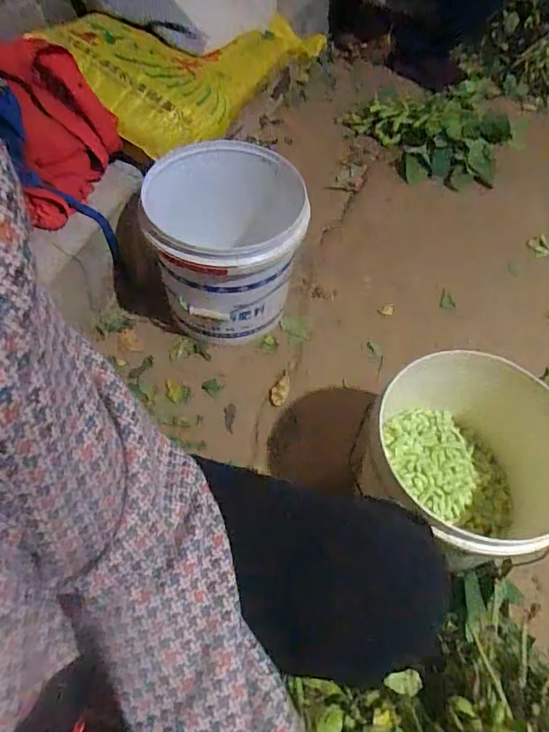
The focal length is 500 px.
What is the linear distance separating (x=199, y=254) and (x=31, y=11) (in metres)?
0.527

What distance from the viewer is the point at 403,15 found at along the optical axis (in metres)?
1.461

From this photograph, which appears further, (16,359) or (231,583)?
(231,583)

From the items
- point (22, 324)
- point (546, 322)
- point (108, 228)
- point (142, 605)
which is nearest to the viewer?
point (22, 324)

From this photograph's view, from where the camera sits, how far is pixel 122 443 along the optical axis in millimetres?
305

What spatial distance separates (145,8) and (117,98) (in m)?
0.186

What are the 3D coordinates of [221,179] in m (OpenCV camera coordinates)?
(-0.089, -0.314, 0.847)

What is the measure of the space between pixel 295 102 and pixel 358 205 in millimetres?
419

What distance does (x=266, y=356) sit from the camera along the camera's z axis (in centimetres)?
91.2

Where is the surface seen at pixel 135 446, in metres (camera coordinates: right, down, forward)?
(-0.085, 0.049, 0.306)

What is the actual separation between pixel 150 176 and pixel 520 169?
905 mm

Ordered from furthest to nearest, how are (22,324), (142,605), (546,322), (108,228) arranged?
1. (546,322)
2. (108,228)
3. (142,605)
4. (22,324)

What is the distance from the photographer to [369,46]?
165.2 centimetres

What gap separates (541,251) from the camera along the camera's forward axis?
1084mm

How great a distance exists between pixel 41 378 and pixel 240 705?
0.771ft

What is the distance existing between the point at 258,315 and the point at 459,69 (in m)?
1.280

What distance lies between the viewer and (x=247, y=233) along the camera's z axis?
0.897 m

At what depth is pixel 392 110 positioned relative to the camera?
3.997 ft

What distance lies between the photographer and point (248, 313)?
0.834 meters

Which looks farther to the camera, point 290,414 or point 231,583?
point 290,414

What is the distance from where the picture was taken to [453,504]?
678 millimetres

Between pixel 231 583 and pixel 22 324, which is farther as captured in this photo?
pixel 231 583

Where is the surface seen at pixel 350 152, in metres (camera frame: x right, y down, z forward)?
(0.184, -0.517, 1.223)
